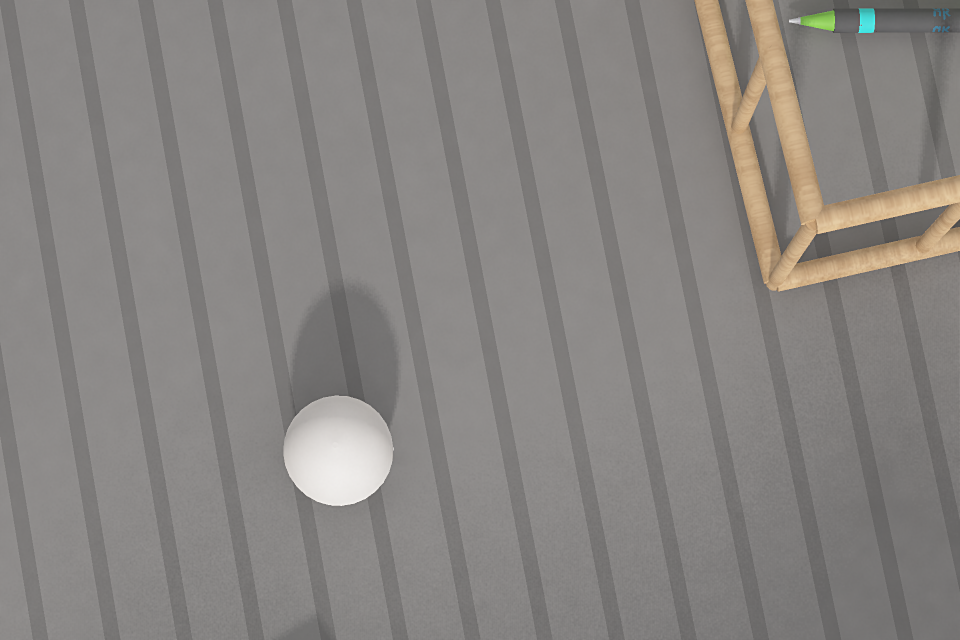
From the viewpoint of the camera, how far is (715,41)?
0.857 meters

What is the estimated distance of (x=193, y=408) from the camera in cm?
84.9

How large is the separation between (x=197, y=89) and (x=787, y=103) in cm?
21.7

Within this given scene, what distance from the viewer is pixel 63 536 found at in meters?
0.843

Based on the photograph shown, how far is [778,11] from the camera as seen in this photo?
86.8cm

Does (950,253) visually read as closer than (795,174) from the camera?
No

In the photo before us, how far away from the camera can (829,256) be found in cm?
84.9

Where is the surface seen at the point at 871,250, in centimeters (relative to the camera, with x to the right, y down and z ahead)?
(12.8, -2.3, 84.7)

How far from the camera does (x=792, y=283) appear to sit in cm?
84.6

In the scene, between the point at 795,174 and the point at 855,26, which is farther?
the point at 855,26

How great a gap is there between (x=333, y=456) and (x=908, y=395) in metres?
0.190

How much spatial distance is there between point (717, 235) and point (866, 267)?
0.163 ft

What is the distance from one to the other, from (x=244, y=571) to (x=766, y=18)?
24.8 cm

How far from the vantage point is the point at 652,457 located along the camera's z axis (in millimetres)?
846

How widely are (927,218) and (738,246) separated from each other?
6.3cm

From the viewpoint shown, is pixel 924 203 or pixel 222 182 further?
pixel 222 182

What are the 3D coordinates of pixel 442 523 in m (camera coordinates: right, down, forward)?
(-0.012, 0.066, 0.843)

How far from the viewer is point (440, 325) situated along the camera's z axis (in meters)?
0.852

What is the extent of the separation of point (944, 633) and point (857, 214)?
0.166 m

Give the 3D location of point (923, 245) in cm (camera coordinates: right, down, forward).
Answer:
(14.3, -2.4, 83.6)

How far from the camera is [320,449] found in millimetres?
812
